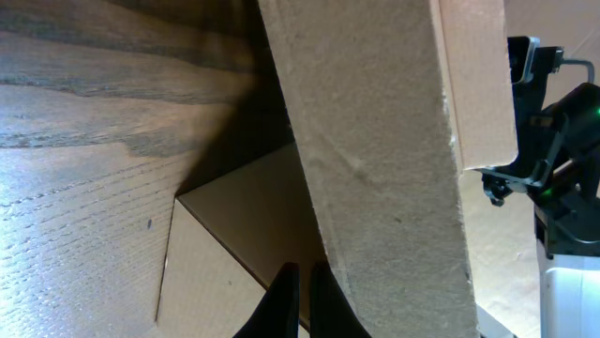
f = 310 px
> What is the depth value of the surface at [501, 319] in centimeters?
roughly 85.1cm
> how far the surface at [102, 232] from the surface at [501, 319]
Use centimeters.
roughly 105.6cm
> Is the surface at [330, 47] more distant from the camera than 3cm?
yes
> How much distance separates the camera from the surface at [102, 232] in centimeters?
roughly 10.8cm
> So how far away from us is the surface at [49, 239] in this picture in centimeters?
roughly 9.1cm
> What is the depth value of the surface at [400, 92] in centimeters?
roughly 6.0cm
